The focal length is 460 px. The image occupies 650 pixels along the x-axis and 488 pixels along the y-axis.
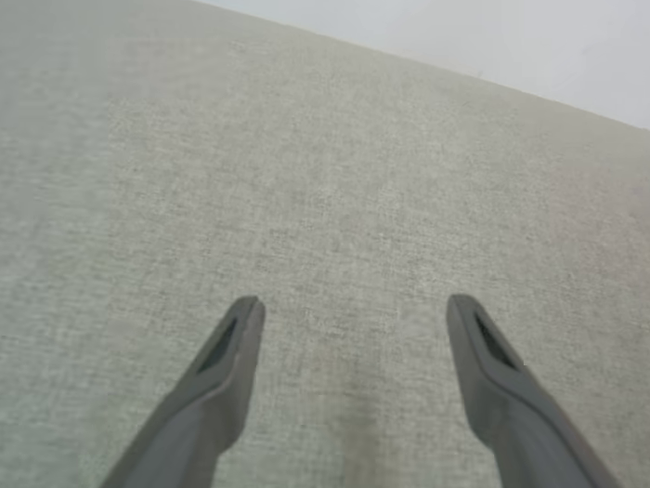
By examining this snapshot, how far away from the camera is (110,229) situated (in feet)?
0.53

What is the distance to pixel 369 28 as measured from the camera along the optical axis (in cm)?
55.3

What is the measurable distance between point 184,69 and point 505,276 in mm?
199

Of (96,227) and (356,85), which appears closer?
(96,227)

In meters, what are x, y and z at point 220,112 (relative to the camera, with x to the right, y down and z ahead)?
(-0.051, -0.066, 0.222)

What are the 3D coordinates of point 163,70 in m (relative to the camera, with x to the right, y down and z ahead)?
(-0.087, -0.095, 0.244)

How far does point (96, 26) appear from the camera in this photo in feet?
0.89

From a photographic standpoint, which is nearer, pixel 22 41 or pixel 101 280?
pixel 101 280

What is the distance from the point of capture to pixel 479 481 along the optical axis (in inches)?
5.03

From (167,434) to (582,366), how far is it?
0.482 ft

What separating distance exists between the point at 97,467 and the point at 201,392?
0.211 feet

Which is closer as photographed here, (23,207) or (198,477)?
(198,477)

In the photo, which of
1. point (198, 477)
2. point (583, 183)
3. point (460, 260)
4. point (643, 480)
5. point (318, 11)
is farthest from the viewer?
point (318, 11)

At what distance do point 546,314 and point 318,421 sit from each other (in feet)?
0.32

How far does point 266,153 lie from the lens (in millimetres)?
205

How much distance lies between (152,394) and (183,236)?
2.30 inches

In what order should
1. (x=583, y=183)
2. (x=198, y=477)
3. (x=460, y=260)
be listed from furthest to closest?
1. (x=583, y=183)
2. (x=460, y=260)
3. (x=198, y=477)

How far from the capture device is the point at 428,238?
185 millimetres

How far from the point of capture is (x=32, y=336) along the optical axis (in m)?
0.13

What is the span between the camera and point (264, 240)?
0.558ft

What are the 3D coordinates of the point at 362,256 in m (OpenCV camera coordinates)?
(0.015, 0.004, 0.173)

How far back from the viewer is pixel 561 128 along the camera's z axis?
0.28m

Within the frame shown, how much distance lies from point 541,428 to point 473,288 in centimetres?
10.9
